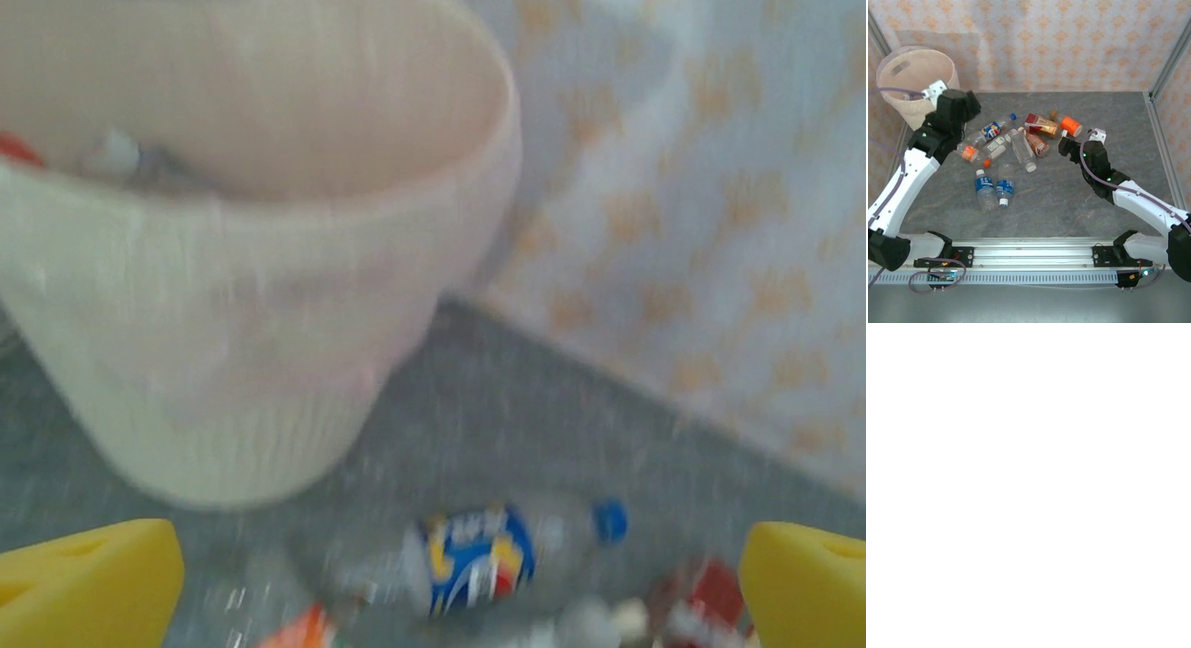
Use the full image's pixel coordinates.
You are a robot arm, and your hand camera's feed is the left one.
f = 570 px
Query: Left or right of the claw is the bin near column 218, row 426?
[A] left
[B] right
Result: [A]
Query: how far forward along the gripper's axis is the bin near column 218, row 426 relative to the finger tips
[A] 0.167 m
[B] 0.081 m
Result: [A]
